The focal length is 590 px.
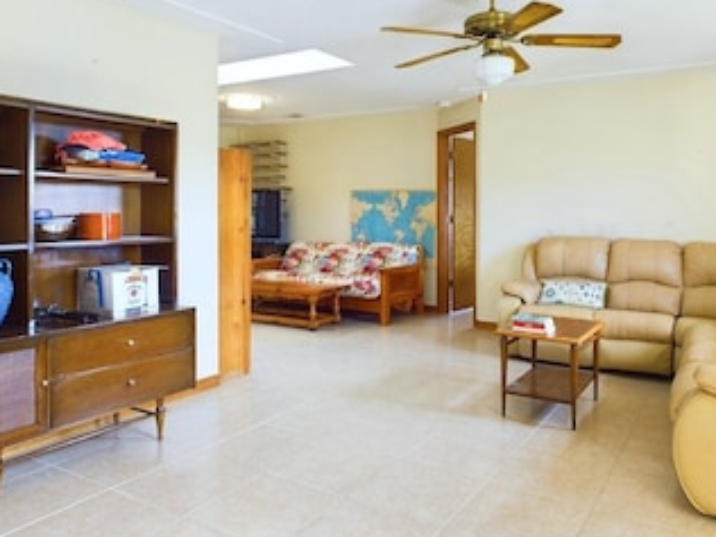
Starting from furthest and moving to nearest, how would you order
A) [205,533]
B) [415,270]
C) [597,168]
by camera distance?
[415,270]
[597,168]
[205,533]

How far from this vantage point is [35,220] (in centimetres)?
313

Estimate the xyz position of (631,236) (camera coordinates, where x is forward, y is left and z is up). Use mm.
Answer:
(5221, -2520, 310)

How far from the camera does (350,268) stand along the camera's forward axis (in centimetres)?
707

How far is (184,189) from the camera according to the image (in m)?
4.03

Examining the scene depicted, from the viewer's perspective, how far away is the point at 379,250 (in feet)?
23.5

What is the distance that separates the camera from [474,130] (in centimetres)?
649

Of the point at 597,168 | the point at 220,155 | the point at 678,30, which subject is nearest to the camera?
the point at 678,30

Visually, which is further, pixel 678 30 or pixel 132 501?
pixel 678 30

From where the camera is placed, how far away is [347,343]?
5.76 metres

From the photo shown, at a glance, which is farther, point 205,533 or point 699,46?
point 699,46

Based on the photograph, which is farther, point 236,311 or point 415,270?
point 415,270

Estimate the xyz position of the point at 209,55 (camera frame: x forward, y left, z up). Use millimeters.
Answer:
(4058, 1000, 1488)

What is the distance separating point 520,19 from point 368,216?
5.04 metres

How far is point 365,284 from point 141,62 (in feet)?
11.7

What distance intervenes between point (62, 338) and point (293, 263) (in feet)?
15.5

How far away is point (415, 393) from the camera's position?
420 cm

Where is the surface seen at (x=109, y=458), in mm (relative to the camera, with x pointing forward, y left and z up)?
(3292, 1236, -938)

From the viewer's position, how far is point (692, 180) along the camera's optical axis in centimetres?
488

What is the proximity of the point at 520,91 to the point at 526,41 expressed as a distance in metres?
2.77

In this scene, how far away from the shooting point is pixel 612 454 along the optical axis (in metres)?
3.12

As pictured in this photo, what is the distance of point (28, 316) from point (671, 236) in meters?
4.81

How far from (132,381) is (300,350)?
2408mm
